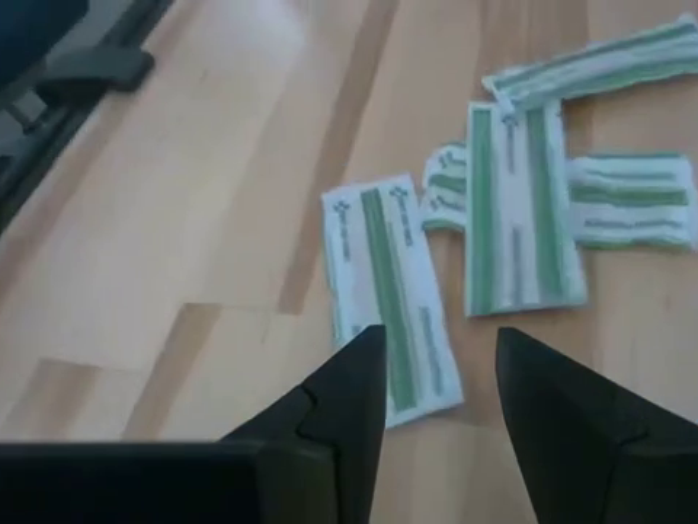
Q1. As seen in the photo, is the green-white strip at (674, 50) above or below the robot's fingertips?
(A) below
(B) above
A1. (B)

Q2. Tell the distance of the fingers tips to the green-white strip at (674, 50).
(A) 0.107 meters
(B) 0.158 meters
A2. (B)

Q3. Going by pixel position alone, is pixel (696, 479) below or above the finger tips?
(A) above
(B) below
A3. (B)

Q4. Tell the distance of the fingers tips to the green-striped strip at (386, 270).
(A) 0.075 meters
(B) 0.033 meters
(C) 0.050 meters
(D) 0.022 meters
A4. (C)

